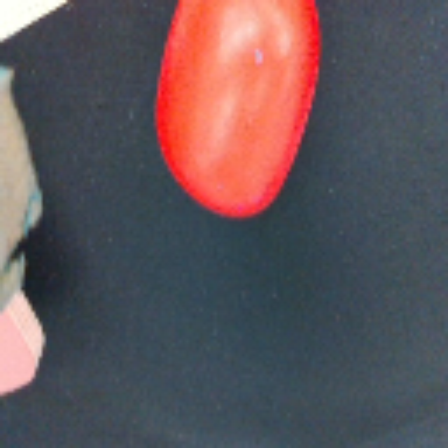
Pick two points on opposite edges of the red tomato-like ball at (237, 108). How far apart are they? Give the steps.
True span ≈ 4.5 cm
Edges: (159, 108), (309, 108)
Apparent span = 309 - 159 = 150 px
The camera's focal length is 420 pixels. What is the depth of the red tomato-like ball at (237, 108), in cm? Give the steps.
Distance from the camera = focal length * true span / apparent span = 420 * 4.5 / 150 = 12.6 cm
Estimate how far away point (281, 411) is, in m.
0.213
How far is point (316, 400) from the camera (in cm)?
21.1
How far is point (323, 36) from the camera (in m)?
0.146
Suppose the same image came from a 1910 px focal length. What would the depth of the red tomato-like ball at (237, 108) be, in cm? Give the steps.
Distance from the camera = focal length * true span / apparent span = 1910 * 4.5 / 150 = 57.3 cm
